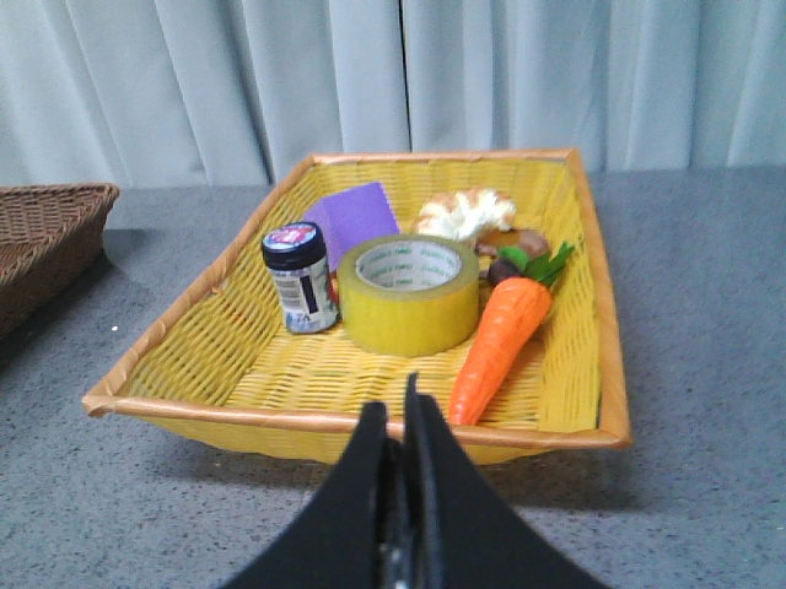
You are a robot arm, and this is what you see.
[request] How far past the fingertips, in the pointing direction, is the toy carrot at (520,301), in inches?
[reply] ~11.2 in
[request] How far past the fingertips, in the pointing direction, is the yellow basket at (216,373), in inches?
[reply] ~10.8 in
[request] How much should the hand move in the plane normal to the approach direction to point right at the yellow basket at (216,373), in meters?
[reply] left by 0.125 m; down by 0.138 m
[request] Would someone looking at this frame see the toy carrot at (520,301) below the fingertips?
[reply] no
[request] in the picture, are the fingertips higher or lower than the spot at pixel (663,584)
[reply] higher
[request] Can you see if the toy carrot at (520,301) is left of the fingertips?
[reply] no
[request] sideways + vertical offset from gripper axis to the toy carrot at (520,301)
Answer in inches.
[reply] right by 3.3 in; down by 3.5 in
